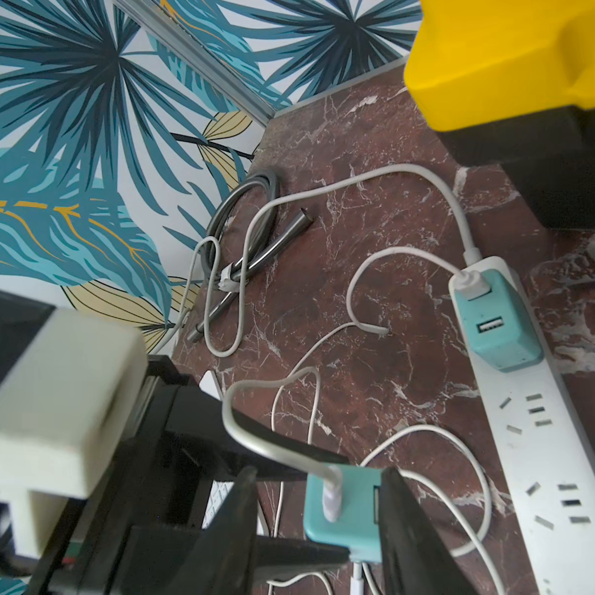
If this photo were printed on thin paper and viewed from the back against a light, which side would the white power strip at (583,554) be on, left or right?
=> left
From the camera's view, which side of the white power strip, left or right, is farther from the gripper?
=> right
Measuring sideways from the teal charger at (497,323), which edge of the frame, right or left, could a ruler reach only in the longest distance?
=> left
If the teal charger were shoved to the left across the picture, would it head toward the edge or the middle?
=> the middle
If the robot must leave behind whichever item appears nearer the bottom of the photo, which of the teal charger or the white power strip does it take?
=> the teal charger
